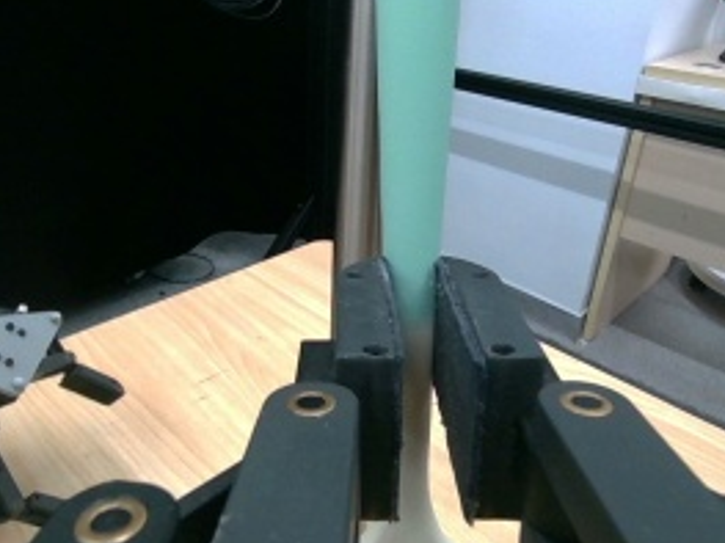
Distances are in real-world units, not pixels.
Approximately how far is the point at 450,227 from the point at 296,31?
72.0 centimetres

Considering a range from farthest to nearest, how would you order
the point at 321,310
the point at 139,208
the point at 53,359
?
1. the point at 139,208
2. the point at 321,310
3. the point at 53,359

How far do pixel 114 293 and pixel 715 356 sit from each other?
1608 millimetres

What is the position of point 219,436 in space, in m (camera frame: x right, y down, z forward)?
(-0.116, 0.134, 0.485)

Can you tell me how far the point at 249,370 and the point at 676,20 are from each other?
4.363 feet

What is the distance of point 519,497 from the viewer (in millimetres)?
80

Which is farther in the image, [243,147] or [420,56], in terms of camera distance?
[243,147]

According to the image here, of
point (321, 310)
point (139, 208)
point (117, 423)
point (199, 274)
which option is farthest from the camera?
point (199, 274)

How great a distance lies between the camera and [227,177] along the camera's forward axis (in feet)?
5.52

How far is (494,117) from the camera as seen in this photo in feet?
5.28

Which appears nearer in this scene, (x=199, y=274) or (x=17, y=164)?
(x=17, y=164)

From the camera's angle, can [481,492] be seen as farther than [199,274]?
No

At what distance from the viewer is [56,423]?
0.49 metres

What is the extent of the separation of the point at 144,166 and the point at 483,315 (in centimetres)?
154.9

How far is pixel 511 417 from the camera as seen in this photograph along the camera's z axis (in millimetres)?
77

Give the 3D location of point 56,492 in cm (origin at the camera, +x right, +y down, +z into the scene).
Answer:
(-22.2, 16.0, 43.2)

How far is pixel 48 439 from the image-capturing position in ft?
1.56

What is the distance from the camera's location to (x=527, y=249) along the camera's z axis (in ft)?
5.50

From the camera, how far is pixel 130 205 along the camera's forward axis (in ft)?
4.98

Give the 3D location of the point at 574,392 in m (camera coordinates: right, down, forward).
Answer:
(0.026, 0.015, 0.072)

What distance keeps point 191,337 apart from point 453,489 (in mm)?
299

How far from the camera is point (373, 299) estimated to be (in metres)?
0.09

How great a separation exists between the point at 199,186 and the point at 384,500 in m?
1.64
